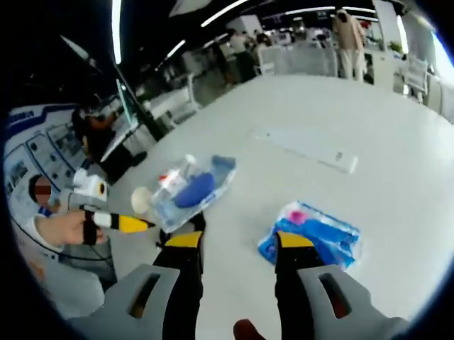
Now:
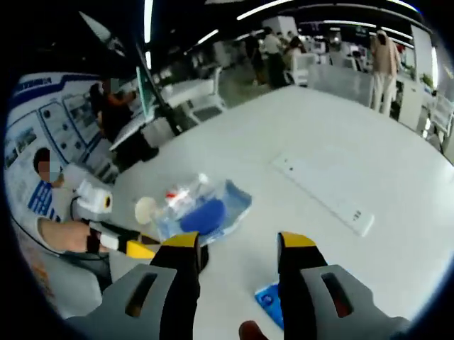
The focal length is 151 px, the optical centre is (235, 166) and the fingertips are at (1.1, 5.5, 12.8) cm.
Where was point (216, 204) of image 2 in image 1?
[205, 177]
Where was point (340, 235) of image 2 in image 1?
[327, 175]
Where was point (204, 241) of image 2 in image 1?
[198, 208]
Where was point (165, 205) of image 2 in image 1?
[159, 187]
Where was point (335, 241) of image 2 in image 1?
[324, 182]
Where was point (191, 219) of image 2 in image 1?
[184, 195]
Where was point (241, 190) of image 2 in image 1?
[226, 157]
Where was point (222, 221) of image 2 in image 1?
[212, 187]
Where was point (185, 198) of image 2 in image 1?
[176, 178]
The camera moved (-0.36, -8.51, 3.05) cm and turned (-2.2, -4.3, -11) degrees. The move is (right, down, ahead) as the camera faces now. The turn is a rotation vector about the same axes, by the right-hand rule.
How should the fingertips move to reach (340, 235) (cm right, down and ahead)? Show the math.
Match in image 1: (327, 175)
Lens distortion: too large to triangulate
Estimated depth ≈ 20.8 cm
Right of the camera ≈ 19.7 cm
Down from the camera ≈ 13.0 cm
Offset = (right, down, depth) - fingertips = (19.7, 13.0, 20.8) - (1.1, 5.5, 12.8) = (18.6, 7.5, 8.0) cm
Is that point where the fingertips would close? no
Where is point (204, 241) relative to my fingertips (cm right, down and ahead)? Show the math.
Match in image 1: (198, 208)
Lens distortion: too large to triangulate
Estimated depth ≈ 25.3 cm
Right of the camera ≈ -5.7 cm
Down from the camera ≈ 14.0 cm
Offset = (right, down, depth) - fingertips = (-5.7, 14.0, 25.3) - (1.1, 5.5, 12.8) = (-6.8, 8.5, 12.5) cm
Is that point where the fingertips would close? no
